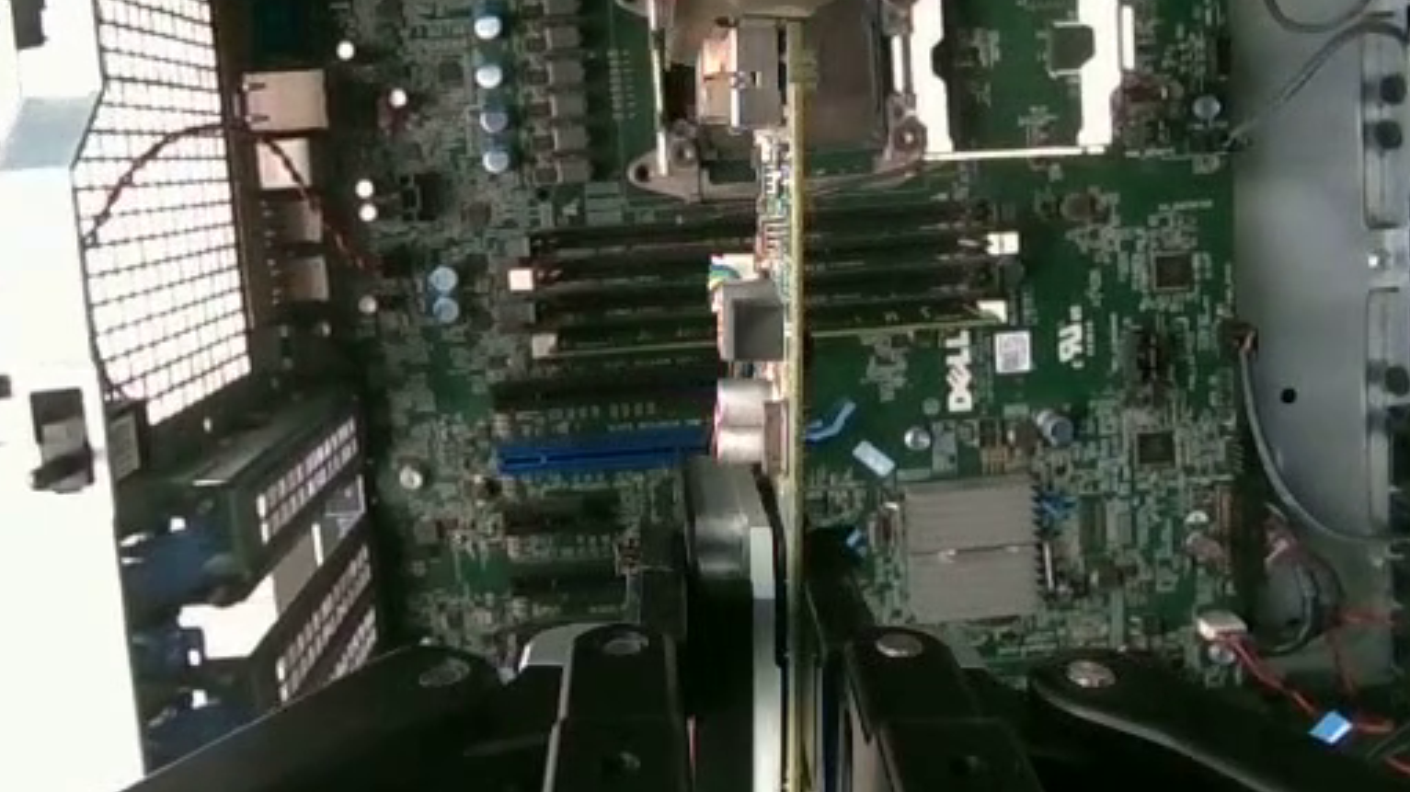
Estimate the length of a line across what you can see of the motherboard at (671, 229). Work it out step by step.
Real size ~ 27.9 cm
Edge pixels: (361, 241), (1230, 210)
Size in the image = sqrt((1230 - 361)**2 + (241 - 210)**2) = 870 px
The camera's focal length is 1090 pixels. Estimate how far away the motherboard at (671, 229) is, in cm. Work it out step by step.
Depth = focal length * real size / size in the image = 1090 * 27.9 / 870 = 35.0 cm
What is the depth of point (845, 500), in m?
0.356
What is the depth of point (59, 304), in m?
0.198
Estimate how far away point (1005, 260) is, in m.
0.342
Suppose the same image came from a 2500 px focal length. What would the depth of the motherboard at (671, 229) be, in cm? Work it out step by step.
Depth = focal length * real size / size in the image = 2500 * 27.9 / 870 = 80.2 cm
